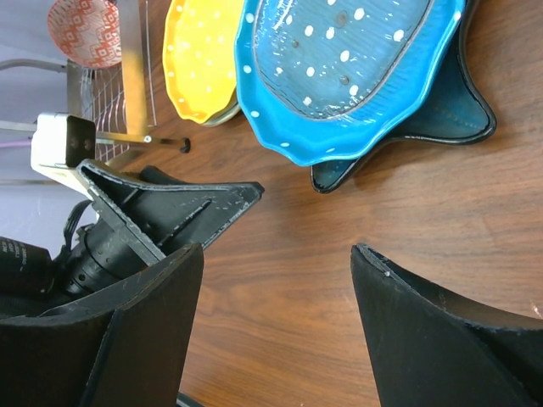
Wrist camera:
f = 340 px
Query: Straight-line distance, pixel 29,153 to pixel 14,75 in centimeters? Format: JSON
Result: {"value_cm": 16.4}
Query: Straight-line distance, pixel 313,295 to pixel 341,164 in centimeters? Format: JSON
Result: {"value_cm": 15.0}
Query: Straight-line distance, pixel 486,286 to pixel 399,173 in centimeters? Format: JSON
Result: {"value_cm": 10.5}
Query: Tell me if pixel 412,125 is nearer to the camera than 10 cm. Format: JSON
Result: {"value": false}
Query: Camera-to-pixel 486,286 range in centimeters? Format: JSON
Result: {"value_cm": 23.5}
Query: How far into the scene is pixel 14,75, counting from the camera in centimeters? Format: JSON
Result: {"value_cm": 69.5}
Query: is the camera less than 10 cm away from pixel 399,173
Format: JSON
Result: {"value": false}
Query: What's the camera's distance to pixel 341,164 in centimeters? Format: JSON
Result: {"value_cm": 26.9}
